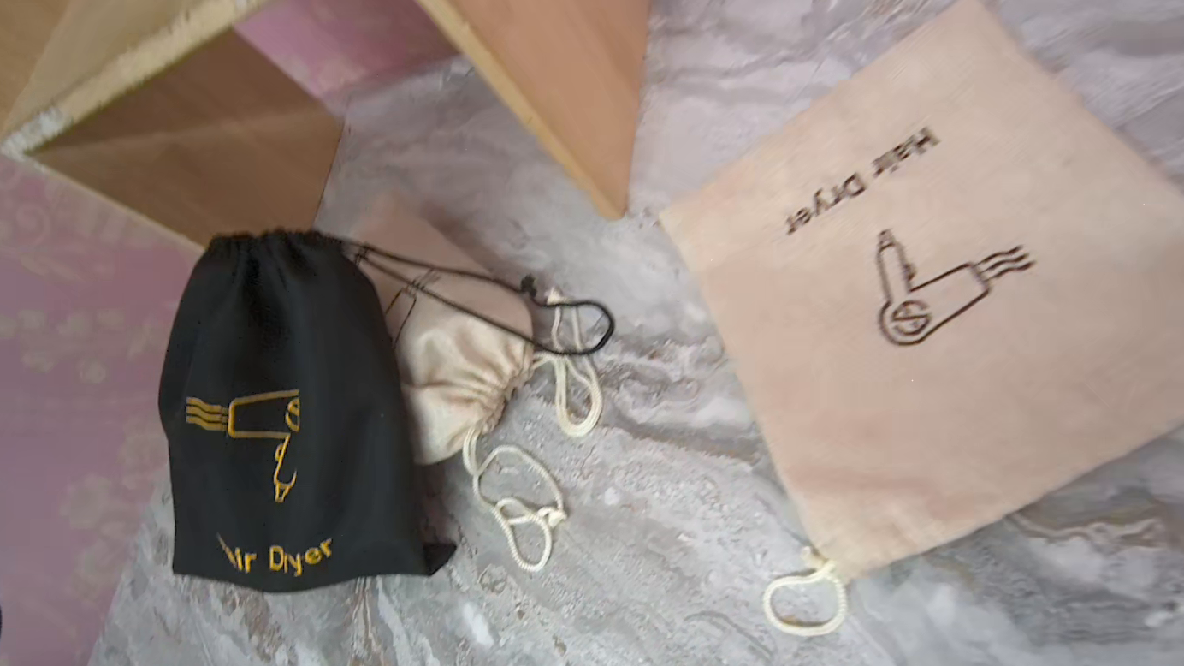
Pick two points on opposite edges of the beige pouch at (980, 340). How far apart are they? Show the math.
Physical size ≈ 24.0 cm
Edge pixels: (837, 88), (1062, 484)
Apparent size = sqrt((1062 - 837)^2 + (484 - 88)^2) = 455 px
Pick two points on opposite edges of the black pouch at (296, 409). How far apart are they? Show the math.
Physical size ≈ 13.8 cm
Edge pixels: (163, 423), (403, 398)
Apparent size = sqrt((403 - 163)^2 + (423 - 398)^2) = 241 px
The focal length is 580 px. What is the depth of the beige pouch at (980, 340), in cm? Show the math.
Depth = focal length * physical size / apparent size = 580 * 24.0 / 455 = 30.6 cm
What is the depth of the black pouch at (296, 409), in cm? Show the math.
Depth = focal length * physical size / apparent size = 580 * 13.8 / 241 = 33.2 cm
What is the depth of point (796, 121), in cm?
35.8
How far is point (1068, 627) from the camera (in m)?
0.229
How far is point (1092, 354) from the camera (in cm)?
25.3
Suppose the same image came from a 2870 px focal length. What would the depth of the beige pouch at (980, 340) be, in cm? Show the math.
Depth = focal length * physical size / apparent size = 2870 * 24.0 / 455 = 151.4 cm
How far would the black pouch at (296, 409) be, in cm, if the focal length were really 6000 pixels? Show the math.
Depth = focal length * physical size / apparent size = 6000 * 13.8 / 241 = 343.6 cm
